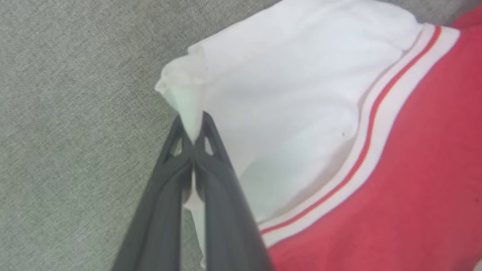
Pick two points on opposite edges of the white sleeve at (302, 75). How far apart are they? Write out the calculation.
Actual size ≈ 8.2 cm
Edges: (254, 14), (352, 139)
Size in pixels = √((352 - 254)² + (139 - 14)²) = 159 px
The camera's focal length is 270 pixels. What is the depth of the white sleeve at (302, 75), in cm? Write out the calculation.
Depth = focal length × actual size / size in pixels = 270 × 8.2 / 159 = 13.9 cm
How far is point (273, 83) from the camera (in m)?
0.138
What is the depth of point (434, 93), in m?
0.143
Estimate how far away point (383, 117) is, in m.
0.138
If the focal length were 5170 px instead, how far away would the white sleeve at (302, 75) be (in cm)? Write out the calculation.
Depth = focal length × actual size / size in pixels = 5170 × 8.2 / 159 = 266.6 cm
